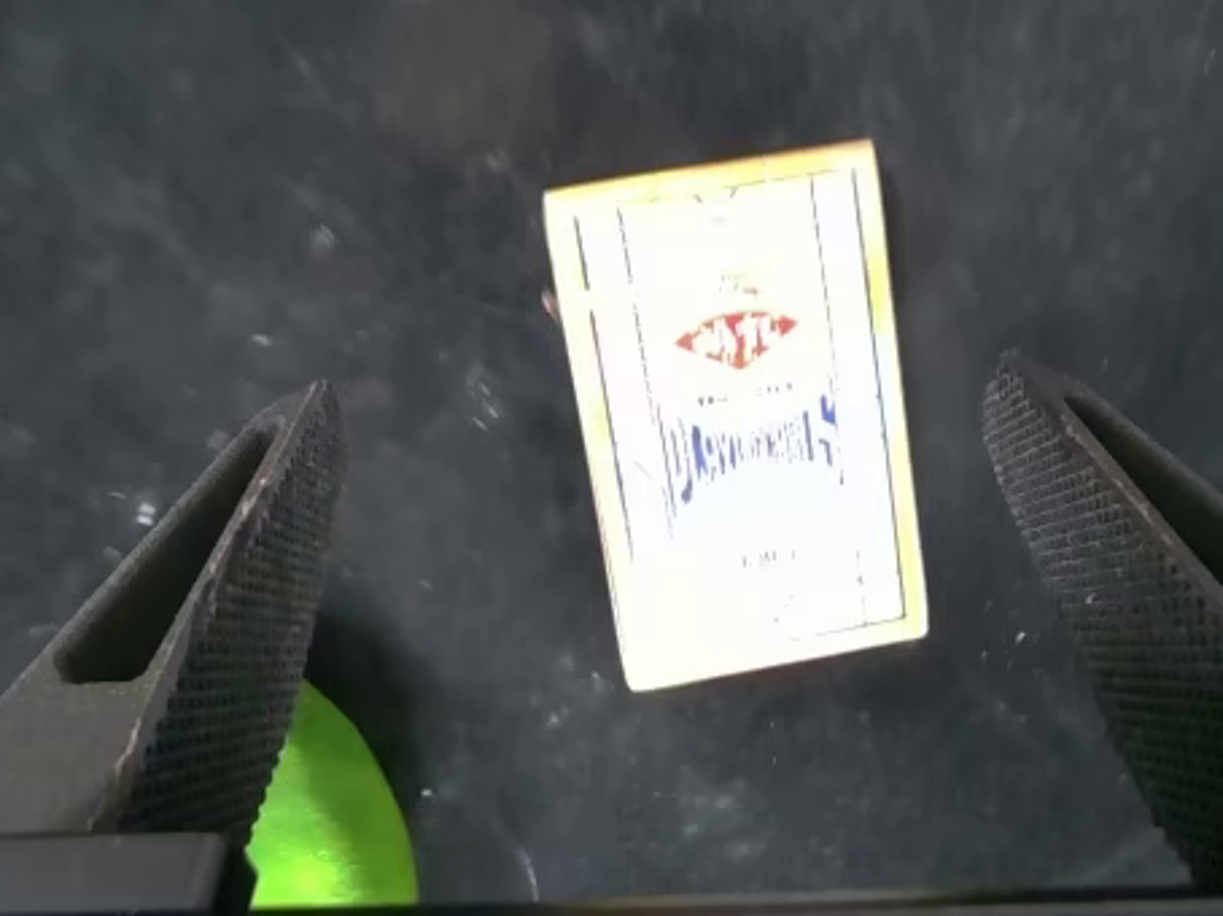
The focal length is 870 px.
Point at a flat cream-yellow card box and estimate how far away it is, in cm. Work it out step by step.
Position in the image: (742, 459)
Endpoints: (704, 164), (780, 665)
Size in pixels = sqrt((780 - 704)**2 + (665 - 164)**2) = 507 px
Actual size ~ 9.8 cm
Depth = focal length * actual size / size in pixels = 870 * 9.8 / 507 = 16.8 cm
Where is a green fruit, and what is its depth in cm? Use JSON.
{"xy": [329, 823], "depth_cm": 14.5}
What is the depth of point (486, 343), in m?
0.176
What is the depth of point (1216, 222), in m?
0.184
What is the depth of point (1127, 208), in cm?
18.3
